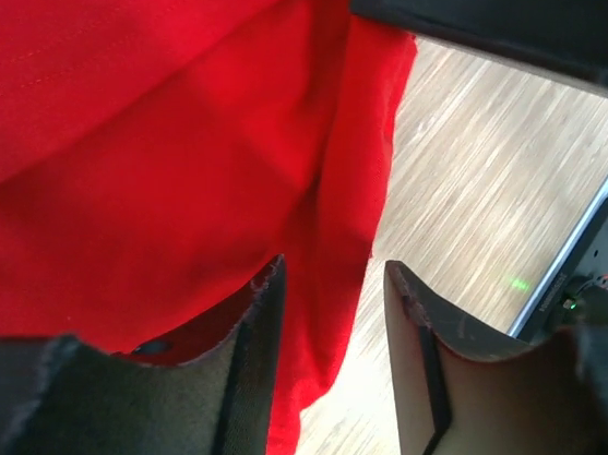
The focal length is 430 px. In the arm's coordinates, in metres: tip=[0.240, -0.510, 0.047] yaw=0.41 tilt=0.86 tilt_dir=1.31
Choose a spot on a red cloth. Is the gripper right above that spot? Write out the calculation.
Red cloth: at (197, 100)
Spot straight below the gripper: (317, 255)
Gap right in the image ≈ -0.037 m
Gap up in the image ≈ 0.055 m
Image right, in the arm's axes = (cos(yaw), sin(yaw)) = (cos(0.41), sin(0.41)) = (0.917, 0.399)
Image up, in the arm's axes = (-sin(yaw), cos(yaw)) = (-0.399, 0.917)
Move = gap right · image right + gap up · image up = -0.037 · (0.917, 0.399) + 0.055 · (-0.399, 0.917) = (-0.056, 0.036) m
New position = tip + move = (0.240, -0.510) + (-0.056, 0.036) = (0.184, -0.474) m
Distance to move = √((-0.056)² + 0.036²) = 0.067 m
Lined up (within 0.02 m)? 0.067 ≥ 0.02, so no
